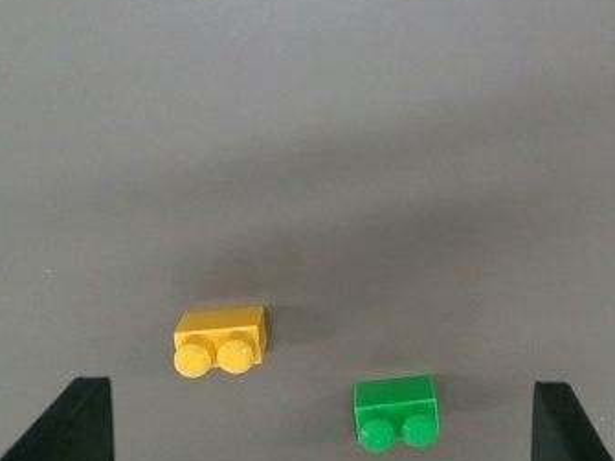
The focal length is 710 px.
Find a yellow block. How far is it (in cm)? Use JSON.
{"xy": [221, 338], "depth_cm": 52.0}
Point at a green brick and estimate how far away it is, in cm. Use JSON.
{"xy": [391, 408], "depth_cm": 54.2}
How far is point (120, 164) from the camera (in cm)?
53.9
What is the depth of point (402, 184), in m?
0.550
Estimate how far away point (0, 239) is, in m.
0.546
